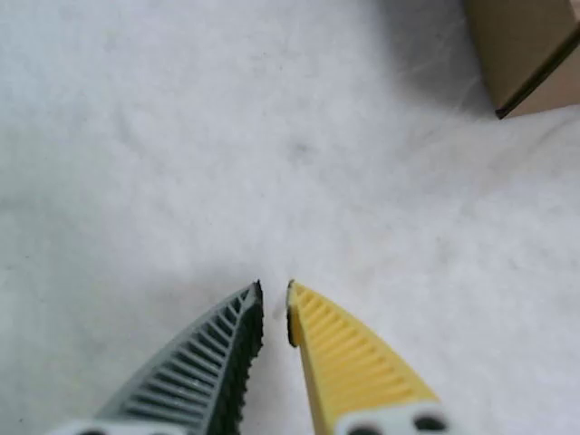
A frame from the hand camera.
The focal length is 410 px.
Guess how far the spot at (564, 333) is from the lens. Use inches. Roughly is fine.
6in.

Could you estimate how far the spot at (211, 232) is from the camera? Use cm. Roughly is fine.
16cm.

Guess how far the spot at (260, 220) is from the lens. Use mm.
157mm.

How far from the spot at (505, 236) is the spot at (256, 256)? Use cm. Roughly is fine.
9cm.

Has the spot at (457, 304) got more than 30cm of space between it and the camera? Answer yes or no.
No.

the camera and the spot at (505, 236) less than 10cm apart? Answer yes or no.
No.

